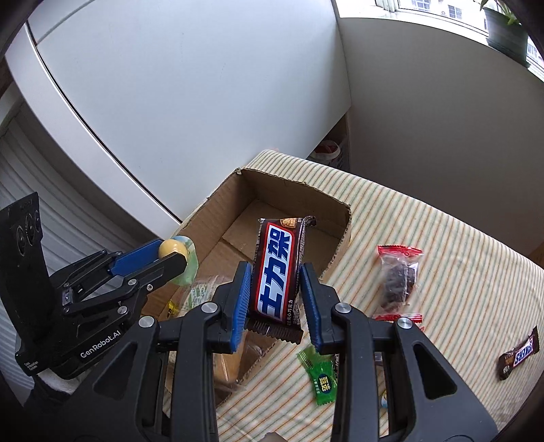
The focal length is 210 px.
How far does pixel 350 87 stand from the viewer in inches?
20.65

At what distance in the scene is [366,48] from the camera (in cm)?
37.7

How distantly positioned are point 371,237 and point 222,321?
20.0 centimetres

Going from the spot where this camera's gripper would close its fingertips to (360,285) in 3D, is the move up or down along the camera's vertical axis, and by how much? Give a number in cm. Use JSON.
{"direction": "down", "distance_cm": 3.5}

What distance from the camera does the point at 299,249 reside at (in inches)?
4.43

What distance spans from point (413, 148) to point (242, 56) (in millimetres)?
563

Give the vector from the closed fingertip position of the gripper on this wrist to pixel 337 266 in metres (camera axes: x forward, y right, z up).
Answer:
(0.088, 0.068, -0.017)

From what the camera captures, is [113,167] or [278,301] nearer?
[278,301]

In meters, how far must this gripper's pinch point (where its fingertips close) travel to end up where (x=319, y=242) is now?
0.118

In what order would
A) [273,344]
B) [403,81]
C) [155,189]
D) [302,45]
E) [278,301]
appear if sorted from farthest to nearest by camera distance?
[403,81]
[302,45]
[155,189]
[273,344]
[278,301]

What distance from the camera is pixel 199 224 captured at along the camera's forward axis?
248 millimetres

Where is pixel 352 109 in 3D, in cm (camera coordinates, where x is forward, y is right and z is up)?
(58.9, 25.6, 35.3)

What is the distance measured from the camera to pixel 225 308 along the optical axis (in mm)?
76

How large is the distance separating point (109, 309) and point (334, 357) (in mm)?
189

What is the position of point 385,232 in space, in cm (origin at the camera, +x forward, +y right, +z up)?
(21.7, 12.9, -1.7)

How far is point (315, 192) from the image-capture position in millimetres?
205

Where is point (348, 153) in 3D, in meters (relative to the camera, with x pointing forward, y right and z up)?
(0.743, 0.284, 0.244)

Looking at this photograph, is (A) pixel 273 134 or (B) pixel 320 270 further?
(A) pixel 273 134

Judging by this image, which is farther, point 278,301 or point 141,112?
point 141,112

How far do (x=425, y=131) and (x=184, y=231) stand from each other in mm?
648

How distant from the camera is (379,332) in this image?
6.3cm

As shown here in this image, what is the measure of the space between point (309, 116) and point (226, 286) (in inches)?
17.93

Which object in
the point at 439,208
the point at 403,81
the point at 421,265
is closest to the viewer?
the point at 421,265

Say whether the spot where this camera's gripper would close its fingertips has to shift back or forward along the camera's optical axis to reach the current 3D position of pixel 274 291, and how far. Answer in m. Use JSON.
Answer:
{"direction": "back", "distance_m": 0.026}

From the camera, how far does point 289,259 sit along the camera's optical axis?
0.361 feet

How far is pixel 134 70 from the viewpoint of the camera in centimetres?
15.9

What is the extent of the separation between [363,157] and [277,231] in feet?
2.404
